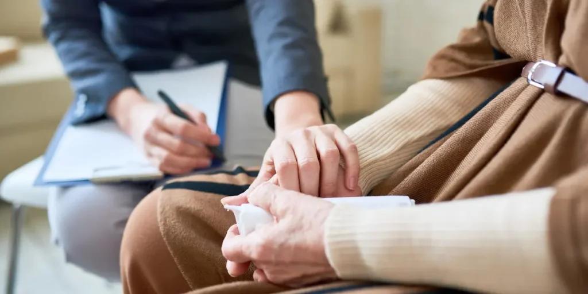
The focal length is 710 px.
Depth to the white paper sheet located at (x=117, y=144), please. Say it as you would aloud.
Ninety-eight centimetres.

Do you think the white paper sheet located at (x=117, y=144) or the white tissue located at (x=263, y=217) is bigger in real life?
The white paper sheet.

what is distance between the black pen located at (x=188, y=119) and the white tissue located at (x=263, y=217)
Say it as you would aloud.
Thirty-two centimetres.

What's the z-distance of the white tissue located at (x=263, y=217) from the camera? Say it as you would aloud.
Sixty-eight centimetres.

